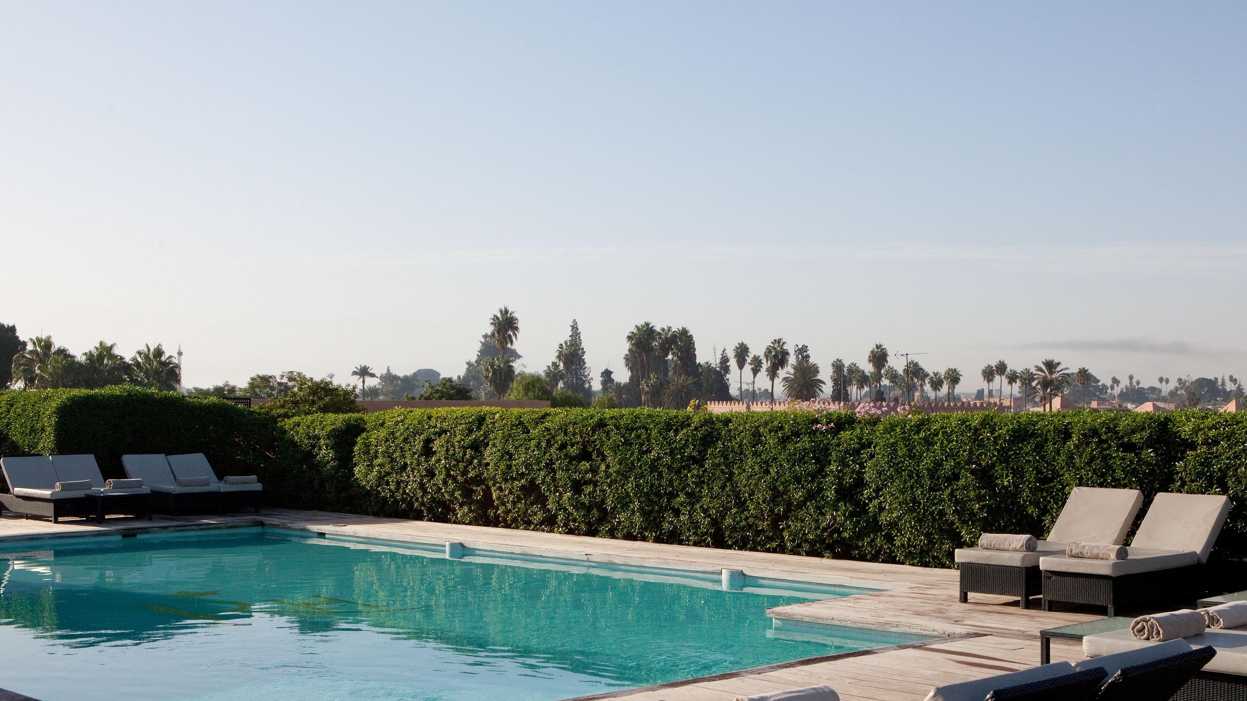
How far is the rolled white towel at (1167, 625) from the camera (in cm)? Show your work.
Opposite edges: (1131, 631), (1206, 620)
Real span ≈ 35.4 cm
Span in pixels = sqrt((1206 - 1131)^2 + (631 - 620)^2) = 76 px
Focal length ≈ 1310 px
Distance from the camera = focal length * real span / span in pixels = 1310 * 35.4 / 76 = 610.2 cm
